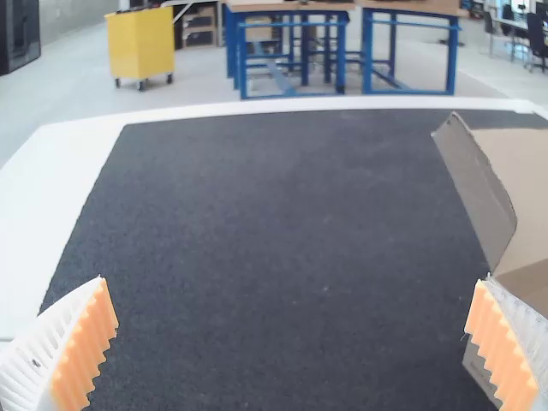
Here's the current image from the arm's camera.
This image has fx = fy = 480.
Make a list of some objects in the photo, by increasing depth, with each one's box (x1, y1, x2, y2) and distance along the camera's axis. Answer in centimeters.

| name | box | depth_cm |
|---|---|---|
| cardboard box | [432, 114, 548, 407] | 35.3 |
| yellow rolling cabinet | [105, 7, 175, 91] | 425.1 |
| cardboard box | [182, 14, 216, 28] | 609.9 |
| cardboard box | [183, 27, 217, 48] | 628.8 |
| black office chair | [483, 10, 495, 34] | 652.7 |

